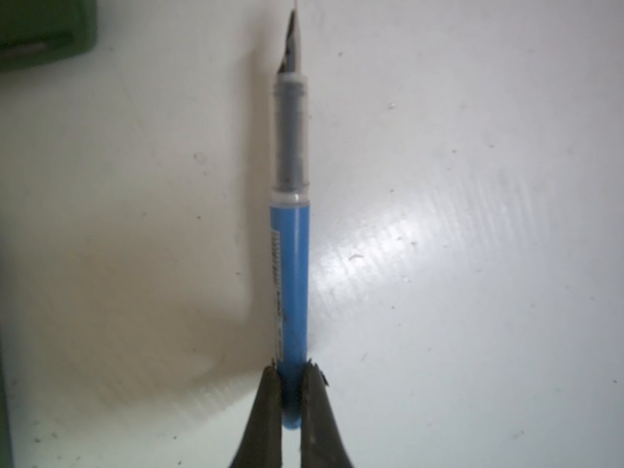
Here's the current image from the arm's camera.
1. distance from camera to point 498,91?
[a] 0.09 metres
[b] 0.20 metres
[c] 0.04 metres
a
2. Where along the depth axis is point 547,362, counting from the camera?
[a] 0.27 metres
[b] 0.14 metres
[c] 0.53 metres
b
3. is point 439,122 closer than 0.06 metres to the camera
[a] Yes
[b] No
b
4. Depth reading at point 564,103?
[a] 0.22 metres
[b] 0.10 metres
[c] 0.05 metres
b
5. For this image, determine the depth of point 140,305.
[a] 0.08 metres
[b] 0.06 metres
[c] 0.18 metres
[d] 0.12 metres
a
